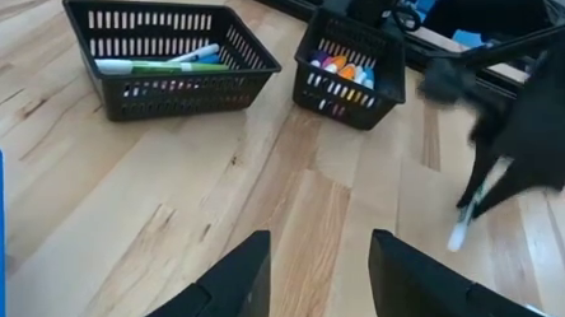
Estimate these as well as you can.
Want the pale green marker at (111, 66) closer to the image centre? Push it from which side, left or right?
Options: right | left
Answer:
left
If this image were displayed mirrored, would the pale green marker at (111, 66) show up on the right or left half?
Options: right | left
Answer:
right
